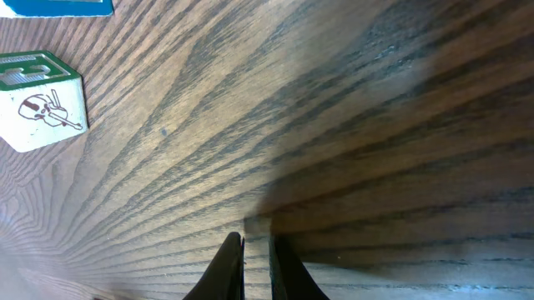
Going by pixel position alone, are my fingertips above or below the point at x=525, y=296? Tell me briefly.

In the photo, the fingertips are above the point at x=525, y=296.

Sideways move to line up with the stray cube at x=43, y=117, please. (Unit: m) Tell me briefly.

Probably 0.094 metres to the left.

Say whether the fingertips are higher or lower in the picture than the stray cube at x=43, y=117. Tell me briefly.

The fingertips are lower in the picture.

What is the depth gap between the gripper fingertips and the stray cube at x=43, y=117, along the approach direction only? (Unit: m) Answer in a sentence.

The stray cube at x=43, y=117 is 0.037 metres ahead.

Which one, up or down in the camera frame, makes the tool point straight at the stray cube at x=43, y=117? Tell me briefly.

Needs to go up.

